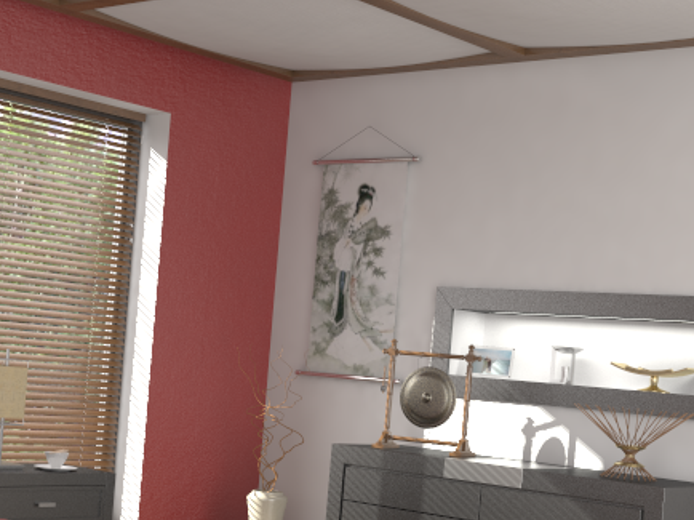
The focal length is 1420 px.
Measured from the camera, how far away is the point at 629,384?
629cm

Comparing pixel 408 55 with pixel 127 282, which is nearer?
pixel 408 55

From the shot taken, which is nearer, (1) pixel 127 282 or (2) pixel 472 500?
(2) pixel 472 500

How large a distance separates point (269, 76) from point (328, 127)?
0.42 metres

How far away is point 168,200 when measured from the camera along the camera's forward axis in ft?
22.8

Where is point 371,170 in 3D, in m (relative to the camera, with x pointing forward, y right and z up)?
(7.11, 0.13, 0.44)

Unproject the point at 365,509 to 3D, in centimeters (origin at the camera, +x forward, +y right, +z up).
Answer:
(618, 8, -110)

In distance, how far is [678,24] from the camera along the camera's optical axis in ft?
17.7

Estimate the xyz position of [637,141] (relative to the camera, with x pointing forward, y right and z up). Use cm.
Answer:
(613, 125, 51)

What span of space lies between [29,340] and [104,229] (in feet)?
2.20

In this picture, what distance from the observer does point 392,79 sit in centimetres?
711

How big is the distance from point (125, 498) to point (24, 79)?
6.68 feet

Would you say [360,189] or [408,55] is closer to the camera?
[408,55]

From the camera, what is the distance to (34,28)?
6.39 m

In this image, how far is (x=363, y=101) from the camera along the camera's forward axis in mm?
7223

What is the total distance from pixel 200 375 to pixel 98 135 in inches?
50.0

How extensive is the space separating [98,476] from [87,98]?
185cm

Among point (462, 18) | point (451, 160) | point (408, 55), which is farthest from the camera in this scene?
point (451, 160)

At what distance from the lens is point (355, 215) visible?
7.15 m

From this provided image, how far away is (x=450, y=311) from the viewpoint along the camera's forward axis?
668cm

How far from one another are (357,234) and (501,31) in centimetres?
166

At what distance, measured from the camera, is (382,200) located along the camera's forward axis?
23.1ft

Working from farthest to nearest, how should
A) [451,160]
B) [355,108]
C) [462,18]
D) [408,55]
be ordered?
[355,108], [451,160], [408,55], [462,18]
